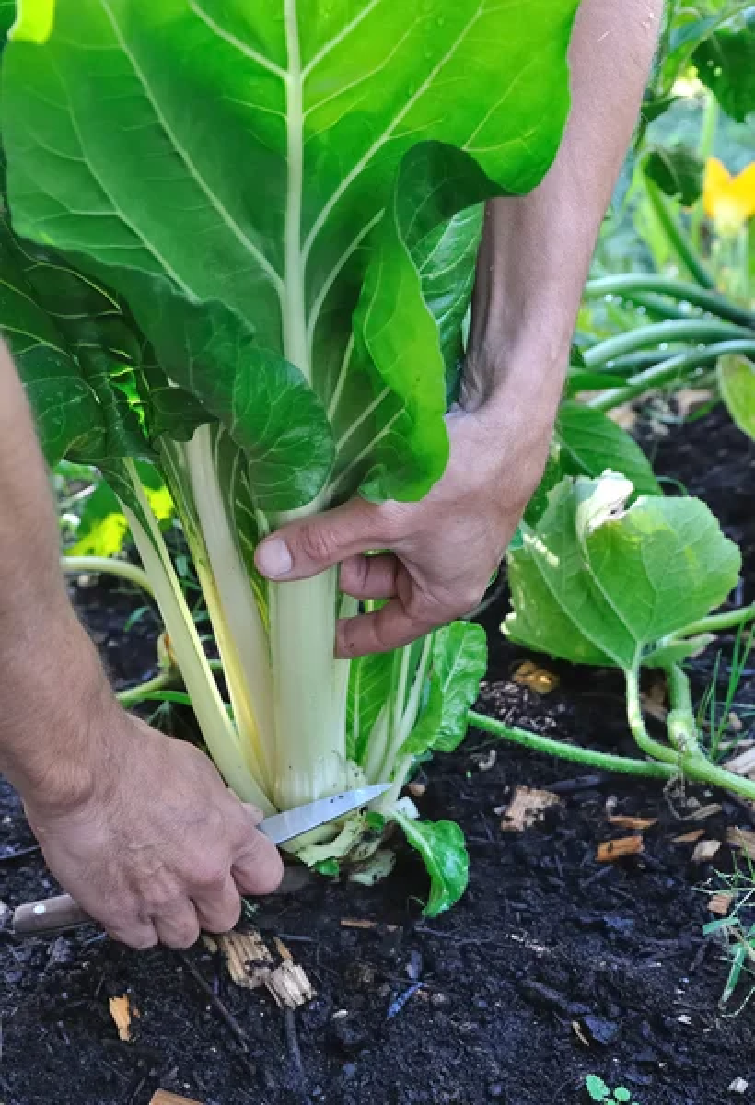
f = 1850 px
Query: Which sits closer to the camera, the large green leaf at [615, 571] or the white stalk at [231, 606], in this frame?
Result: the white stalk
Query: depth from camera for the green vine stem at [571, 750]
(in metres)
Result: 1.127 metres
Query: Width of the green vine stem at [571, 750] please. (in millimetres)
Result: 9 millimetres
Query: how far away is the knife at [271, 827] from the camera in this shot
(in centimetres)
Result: 101.5 centimetres
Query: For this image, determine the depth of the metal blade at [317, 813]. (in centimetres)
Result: 101.7 centimetres
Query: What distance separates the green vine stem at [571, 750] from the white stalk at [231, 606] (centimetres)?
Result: 24.8 centimetres
